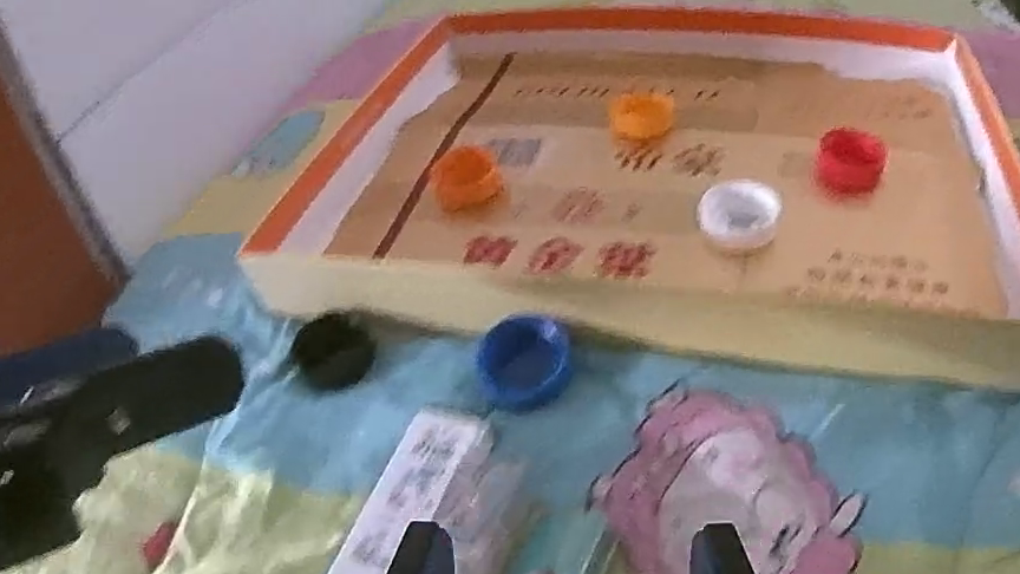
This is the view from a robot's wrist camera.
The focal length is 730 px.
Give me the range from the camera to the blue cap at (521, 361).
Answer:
Approx. 24.5 cm
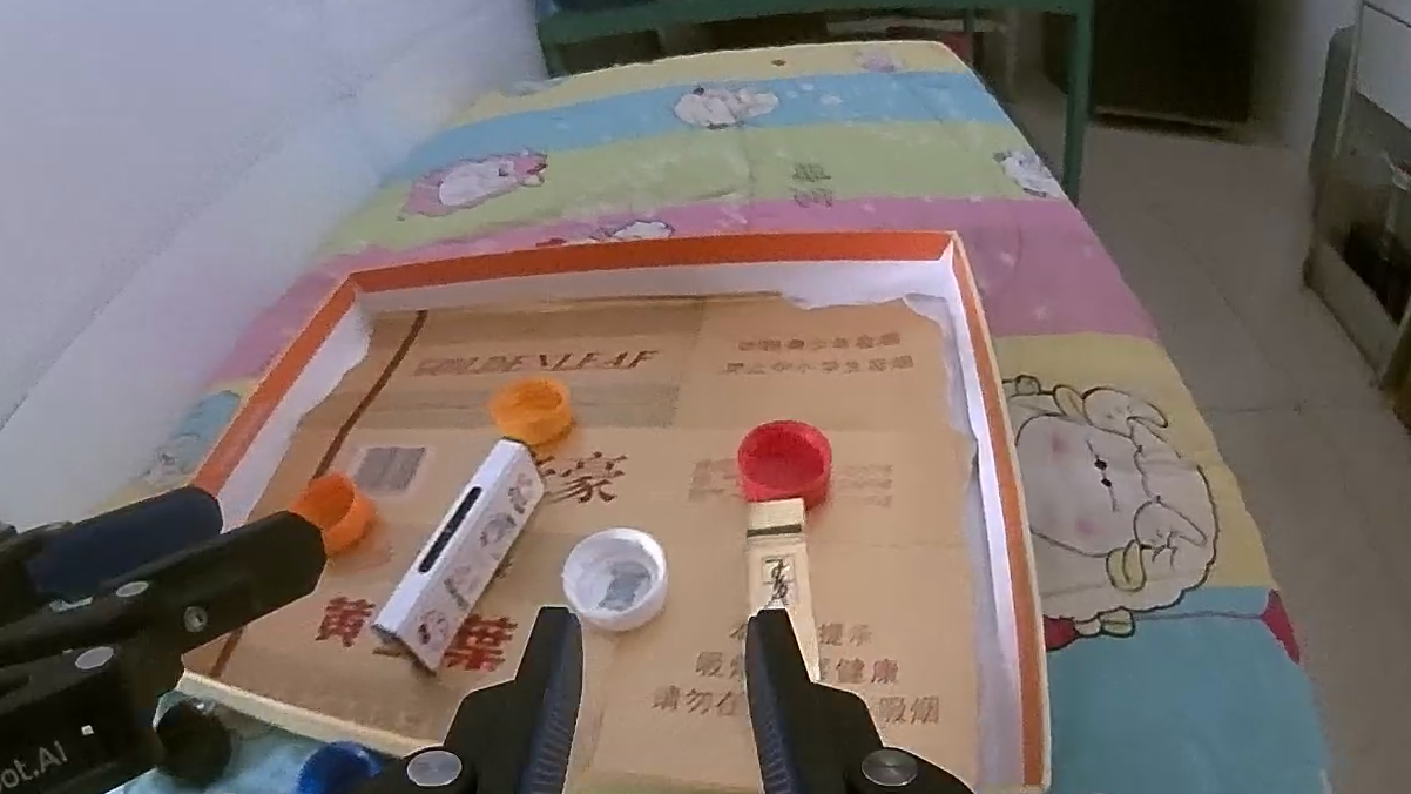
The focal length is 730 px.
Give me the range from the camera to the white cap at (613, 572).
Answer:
Approx. 21.8 cm
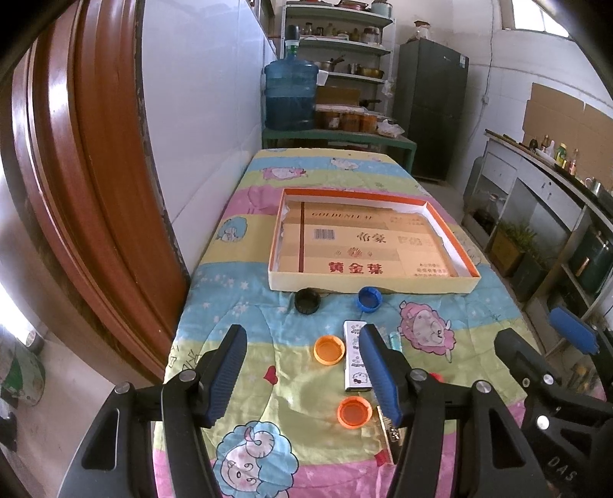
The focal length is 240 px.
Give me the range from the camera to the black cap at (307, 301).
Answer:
Approx. 27.1 cm
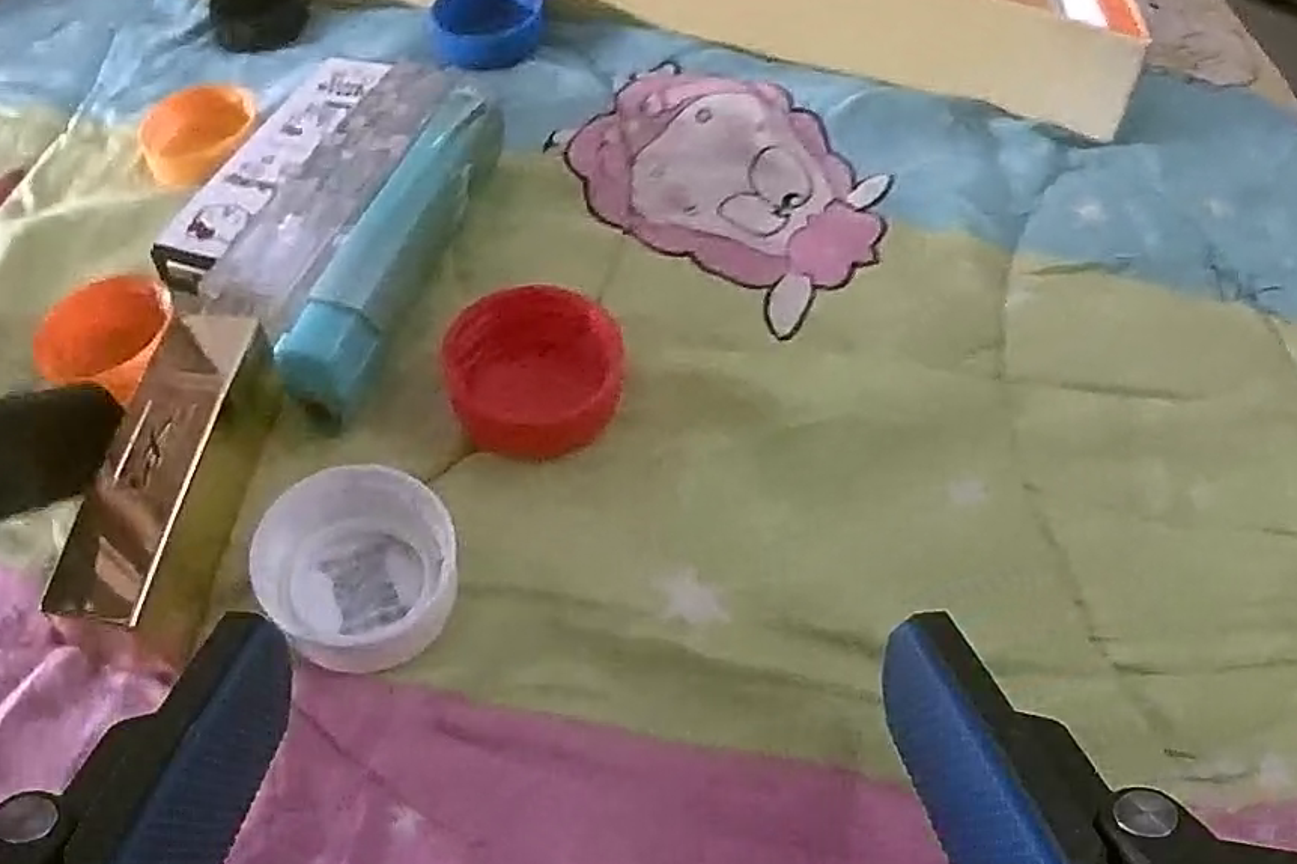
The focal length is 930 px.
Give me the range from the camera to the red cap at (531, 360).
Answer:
Approx. 16.5 cm
